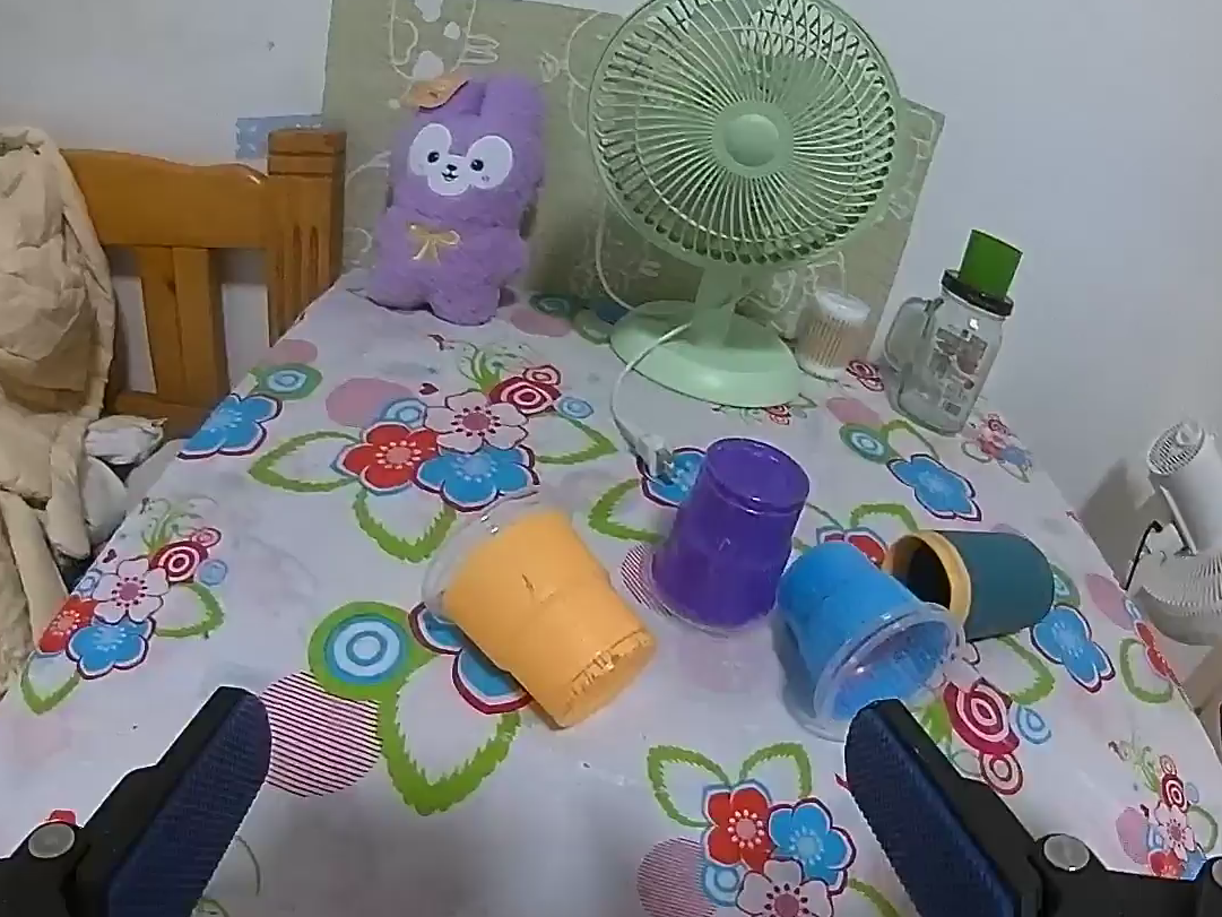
<question>Measuring how far the purple plush toy is from the purple cup, with the tape's end hooked on the purple plush toy, which way does the tape run across the photo: left or right?
1. left
2. right</question>
<answer>2</answer>
<question>To crop this photo so the purple cup stays in but the purple plush toy is cut off, which side should I trim from, right or left?
1. right
2. left</question>
<answer>2</answer>
<question>Would a stick that only spans the distance from the camera to the purple cup be long enough to touch the purple plush toy from the camera?
1. no
2. yes</question>
<answer>1</answer>
<question>With a single light equally far from each, which of the purple plush toy or the purple cup would shade a bigger patch of the surface behind it?
1. the purple plush toy
2. the purple cup</question>
<answer>1</answer>
<question>If I'm setting the purple plush toy down, will it need more room than the purple cup?
1. no
2. yes</question>
<answer>2</answer>
